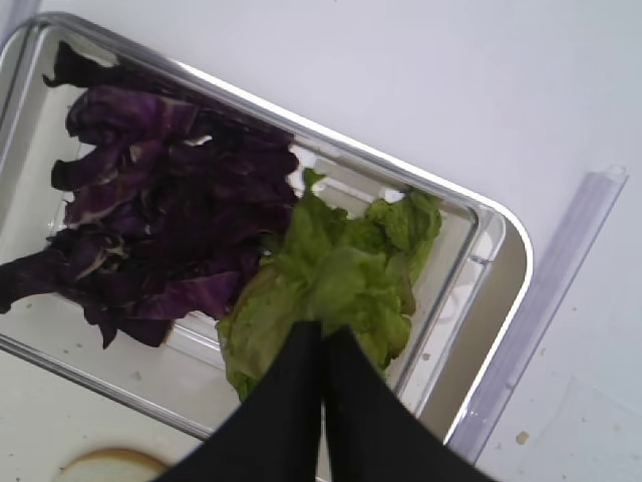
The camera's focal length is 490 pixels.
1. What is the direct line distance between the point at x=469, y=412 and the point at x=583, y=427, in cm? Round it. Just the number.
6
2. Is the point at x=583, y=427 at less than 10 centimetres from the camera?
no
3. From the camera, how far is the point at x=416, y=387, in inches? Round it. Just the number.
8
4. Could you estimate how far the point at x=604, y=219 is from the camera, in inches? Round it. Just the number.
9
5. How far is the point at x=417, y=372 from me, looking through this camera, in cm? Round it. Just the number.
20
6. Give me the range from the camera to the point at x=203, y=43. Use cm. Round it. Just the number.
24
